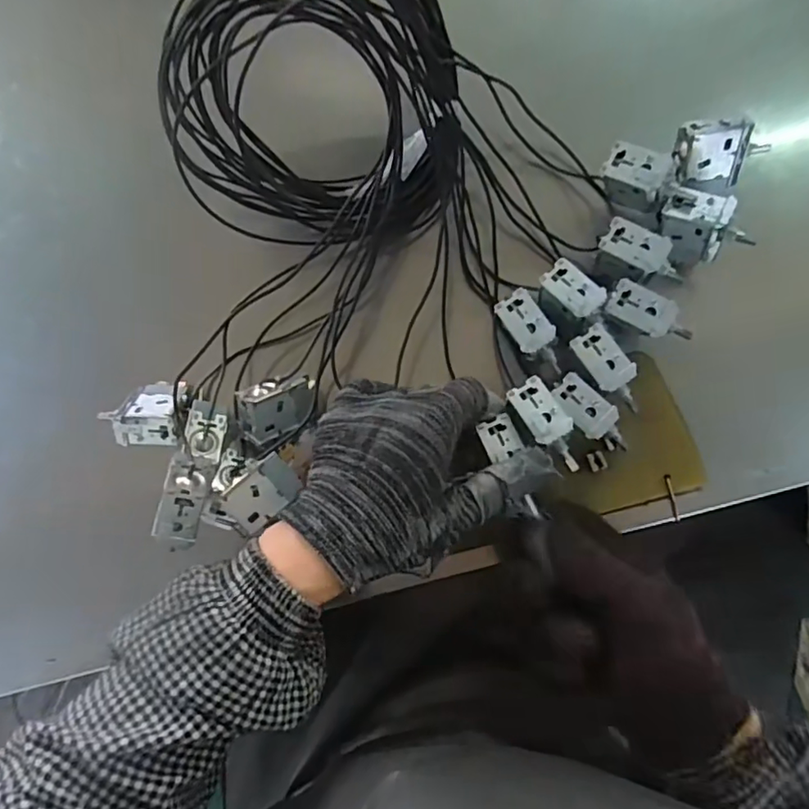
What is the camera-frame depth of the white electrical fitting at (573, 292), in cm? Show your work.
Opposite edges: (547, 272), (599, 312)
Physical span across the view ≈ 4.1 cm
Span in pixels = √((599 - 547)² + (312 - 272)²) = 66 px
Focal length ≈ 570 px
Depth = focal length × physical span / span in pixels = 570 × 4.1 / 66 = 35.4 cm
